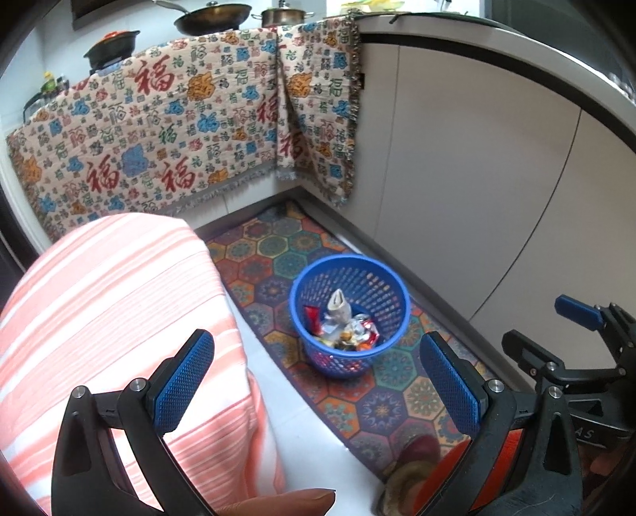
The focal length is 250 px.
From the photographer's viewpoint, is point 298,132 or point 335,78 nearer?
point 335,78

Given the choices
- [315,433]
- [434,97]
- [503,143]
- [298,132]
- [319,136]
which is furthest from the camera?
[298,132]

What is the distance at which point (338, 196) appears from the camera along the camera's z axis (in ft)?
2.54

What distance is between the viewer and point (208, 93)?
1.771 feet

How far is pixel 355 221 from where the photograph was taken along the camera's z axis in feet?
2.73

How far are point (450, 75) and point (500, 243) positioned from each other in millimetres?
360

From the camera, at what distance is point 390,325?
541 mm

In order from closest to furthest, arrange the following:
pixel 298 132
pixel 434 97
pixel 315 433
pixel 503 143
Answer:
pixel 503 143 < pixel 434 97 < pixel 315 433 < pixel 298 132

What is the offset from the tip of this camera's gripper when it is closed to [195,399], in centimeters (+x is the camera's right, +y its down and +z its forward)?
(-9.8, 7.5, 3.0)

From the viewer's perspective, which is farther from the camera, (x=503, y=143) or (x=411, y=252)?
(x=411, y=252)

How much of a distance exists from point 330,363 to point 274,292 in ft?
1.23

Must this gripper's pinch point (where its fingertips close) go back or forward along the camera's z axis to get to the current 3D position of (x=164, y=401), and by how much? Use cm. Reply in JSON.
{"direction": "back", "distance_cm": 7.2}

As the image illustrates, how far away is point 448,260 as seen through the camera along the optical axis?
560 mm

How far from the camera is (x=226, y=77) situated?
53.3cm

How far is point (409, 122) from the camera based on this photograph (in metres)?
0.47

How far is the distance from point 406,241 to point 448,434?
22.24 inches

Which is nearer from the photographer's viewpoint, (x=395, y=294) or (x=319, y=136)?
(x=395, y=294)

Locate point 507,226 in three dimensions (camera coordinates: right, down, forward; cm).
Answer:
(38.4, -7.7, 37.5)

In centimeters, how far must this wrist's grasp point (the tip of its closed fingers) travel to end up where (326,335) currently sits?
50.6

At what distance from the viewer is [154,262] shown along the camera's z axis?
0.889ft

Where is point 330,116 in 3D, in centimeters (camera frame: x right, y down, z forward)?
(4.2, -41.8, 59.5)

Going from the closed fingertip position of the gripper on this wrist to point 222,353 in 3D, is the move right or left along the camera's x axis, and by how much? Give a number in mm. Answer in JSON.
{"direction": "left", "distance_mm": 81}

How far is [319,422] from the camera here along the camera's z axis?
0.51 m

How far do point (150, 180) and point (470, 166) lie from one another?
854 millimetres

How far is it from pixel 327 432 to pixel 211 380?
1.502 ft

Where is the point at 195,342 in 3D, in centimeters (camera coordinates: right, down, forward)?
(-5.1, 3.3, 9.1)

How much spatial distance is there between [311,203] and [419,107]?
69.8cm
